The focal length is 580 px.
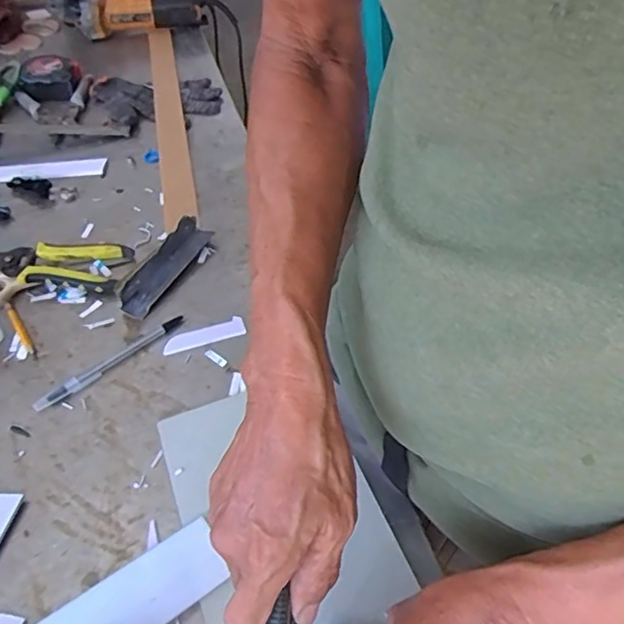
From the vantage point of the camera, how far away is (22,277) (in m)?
0.602

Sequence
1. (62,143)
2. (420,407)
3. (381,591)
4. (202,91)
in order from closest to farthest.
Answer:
1. (420,407)
2. (381,591)
3. (62,143)
4. (202,91)

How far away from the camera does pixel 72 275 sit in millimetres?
610

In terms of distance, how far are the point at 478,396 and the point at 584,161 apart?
12.2cm

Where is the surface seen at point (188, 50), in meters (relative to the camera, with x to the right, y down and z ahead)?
(-0.223, -0.473, 1.061)

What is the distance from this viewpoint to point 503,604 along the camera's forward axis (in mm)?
287

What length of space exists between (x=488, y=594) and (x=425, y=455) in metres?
0.076

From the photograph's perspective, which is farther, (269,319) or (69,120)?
(69,120)

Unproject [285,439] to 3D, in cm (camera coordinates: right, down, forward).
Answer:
(-1.4, 6.7, 30.6)

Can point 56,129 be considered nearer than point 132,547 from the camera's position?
No

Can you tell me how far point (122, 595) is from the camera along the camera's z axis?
1.277 ft

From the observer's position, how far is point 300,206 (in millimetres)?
348

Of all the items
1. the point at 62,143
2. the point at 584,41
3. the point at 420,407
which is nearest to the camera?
the point at 584,41

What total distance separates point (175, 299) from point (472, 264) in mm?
409

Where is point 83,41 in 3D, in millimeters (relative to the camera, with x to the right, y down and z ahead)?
(-438, -519, 1132)

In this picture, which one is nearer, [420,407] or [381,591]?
[420,407]

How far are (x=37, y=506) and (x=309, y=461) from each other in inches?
10.38

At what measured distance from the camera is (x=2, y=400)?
0.517 metres

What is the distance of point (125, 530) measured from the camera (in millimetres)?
431

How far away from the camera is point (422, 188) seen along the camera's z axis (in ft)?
0.959

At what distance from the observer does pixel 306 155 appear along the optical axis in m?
0.358

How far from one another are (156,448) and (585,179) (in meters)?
0.384

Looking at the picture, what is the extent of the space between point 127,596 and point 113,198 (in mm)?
491
